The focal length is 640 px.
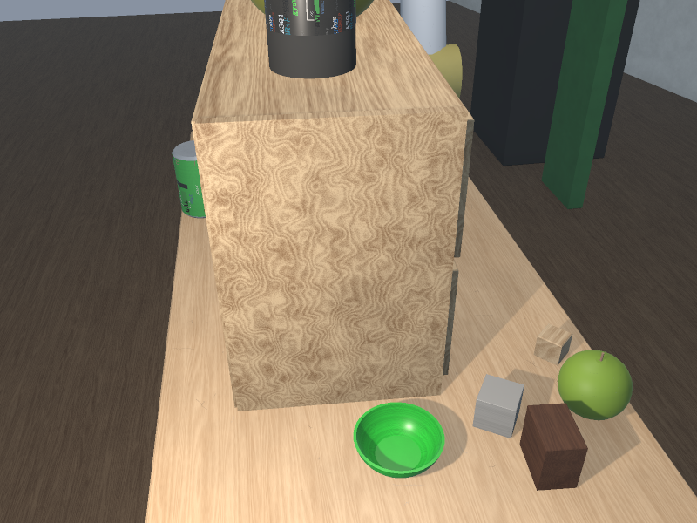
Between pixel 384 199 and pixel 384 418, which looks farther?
pixel 384 418

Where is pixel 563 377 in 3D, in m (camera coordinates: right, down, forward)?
(0.227, 0.123, 0.678)

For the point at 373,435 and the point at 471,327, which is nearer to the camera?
the point at 373,435

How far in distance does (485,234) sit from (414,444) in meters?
0.44

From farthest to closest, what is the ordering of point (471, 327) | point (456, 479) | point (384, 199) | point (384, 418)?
1. point (471, 327)
2. point (384, 418)
3. point (456, 479)
4. point (384, 199)

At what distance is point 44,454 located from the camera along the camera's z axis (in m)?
1.42

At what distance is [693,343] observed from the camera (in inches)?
66.86

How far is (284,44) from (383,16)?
0.874 ft

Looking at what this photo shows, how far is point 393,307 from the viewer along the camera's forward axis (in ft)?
2.12

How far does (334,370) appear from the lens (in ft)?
2.25

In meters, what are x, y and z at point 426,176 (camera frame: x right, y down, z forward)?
(0.069, -0.075, 0.568)

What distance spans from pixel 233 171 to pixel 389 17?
384 millimetres

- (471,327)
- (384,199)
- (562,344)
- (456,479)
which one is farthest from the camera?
(471,327)

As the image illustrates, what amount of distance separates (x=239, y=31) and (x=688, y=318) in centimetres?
154.6

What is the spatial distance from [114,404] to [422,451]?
43.44 inches

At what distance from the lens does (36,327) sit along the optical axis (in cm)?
178.2

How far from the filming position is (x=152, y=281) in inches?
77.08

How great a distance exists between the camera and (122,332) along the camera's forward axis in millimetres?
1760

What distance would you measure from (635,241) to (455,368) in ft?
5.28

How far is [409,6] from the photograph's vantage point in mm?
1110

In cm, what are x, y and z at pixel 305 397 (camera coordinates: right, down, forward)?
(-4.7, 14.8, 70.3)

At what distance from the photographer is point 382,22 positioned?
0.80 m

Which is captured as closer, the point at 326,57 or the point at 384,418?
the point at 326,57
